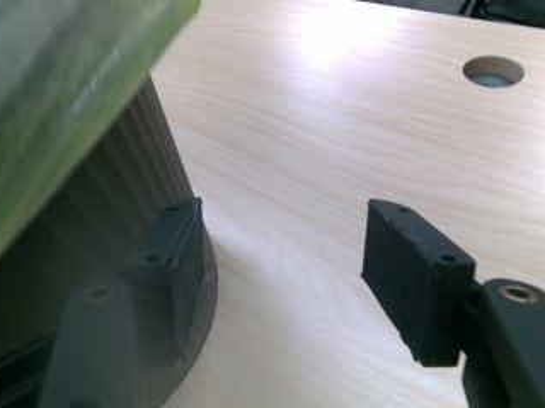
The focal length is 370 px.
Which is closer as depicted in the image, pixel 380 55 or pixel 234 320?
pixel 234 320

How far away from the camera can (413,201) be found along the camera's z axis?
27.5 cm

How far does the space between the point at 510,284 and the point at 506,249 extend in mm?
204

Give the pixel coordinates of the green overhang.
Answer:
[2,119]

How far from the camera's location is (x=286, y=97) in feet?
1.20

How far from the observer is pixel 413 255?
3.17 inches

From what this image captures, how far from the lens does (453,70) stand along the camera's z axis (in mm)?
359

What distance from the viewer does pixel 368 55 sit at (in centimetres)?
39.2

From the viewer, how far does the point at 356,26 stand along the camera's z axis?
1.410ft

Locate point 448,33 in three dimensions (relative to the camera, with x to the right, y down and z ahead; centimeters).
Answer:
(18.5, -18.1, 39.7)

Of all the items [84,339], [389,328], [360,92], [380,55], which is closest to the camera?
[84,339]

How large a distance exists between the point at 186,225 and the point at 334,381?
0.531 feet

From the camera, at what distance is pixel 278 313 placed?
0.24 m

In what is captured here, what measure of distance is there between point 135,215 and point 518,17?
3.206 feet

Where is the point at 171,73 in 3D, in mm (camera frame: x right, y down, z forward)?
(-117, -151, 420)

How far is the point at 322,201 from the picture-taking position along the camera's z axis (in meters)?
0.28

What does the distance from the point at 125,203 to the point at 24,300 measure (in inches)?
2.04

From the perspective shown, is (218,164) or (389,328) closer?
(389,328)
